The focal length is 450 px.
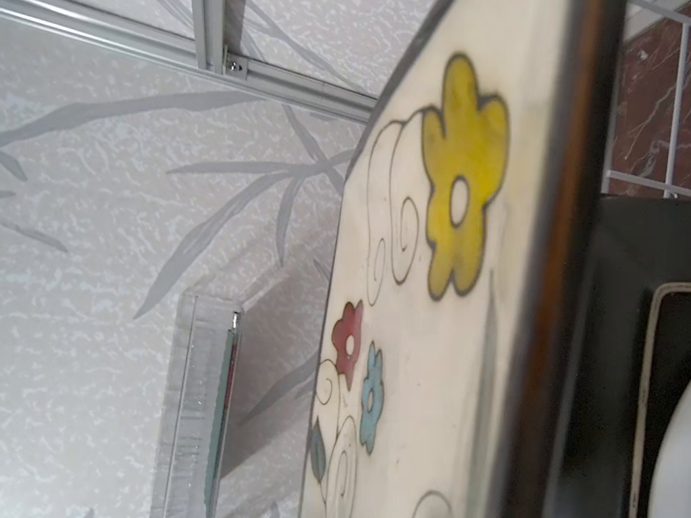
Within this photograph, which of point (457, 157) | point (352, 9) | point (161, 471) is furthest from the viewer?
point (161, 471)

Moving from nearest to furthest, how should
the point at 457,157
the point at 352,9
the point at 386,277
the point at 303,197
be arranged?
the point at 457,157 < the point at 386,277 < the point at 352,9 < the point at 303,197

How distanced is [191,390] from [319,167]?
35.3cm

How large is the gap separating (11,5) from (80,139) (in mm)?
146

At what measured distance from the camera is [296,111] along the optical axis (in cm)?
75.2

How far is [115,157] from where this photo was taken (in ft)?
2.28

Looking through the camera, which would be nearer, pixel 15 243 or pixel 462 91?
pixel 462 91

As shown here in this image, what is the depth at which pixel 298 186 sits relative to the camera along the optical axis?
745 millimetres

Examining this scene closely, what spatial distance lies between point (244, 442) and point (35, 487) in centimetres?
23.9

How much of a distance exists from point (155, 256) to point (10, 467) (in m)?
0.29

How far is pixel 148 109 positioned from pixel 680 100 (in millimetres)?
644

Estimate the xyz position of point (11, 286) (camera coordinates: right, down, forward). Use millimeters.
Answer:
(-391, 36, 658)

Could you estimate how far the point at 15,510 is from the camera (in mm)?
634

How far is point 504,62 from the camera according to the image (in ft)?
0.24

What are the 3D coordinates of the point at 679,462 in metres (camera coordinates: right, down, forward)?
(0.120, 0.068, 0.137)

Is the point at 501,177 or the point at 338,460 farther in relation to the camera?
the point at 338,460

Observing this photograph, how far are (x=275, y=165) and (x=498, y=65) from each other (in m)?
0.68

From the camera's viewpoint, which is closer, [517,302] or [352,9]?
[517,302]

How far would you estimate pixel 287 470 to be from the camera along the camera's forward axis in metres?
0.71

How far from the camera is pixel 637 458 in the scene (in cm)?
15.0

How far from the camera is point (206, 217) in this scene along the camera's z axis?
0.71 m

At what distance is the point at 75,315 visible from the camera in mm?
668

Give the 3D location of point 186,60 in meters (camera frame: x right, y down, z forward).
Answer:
(-0.201, -0.244, 0.703)
